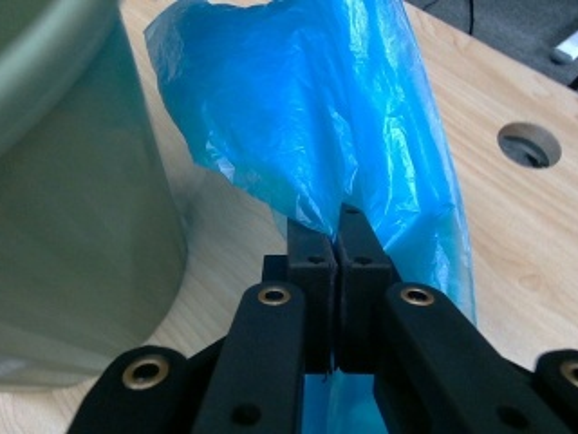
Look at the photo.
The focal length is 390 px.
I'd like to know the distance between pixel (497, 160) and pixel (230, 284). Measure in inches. Estimated: 9.2 in.
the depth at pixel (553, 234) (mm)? I'd say 284 mm.
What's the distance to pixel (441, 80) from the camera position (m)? About 0.364 m from the camera.
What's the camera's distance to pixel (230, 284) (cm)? It's about 26.4 cm away.
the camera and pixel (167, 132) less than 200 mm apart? No
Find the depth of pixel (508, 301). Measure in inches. 10.2 in or so.
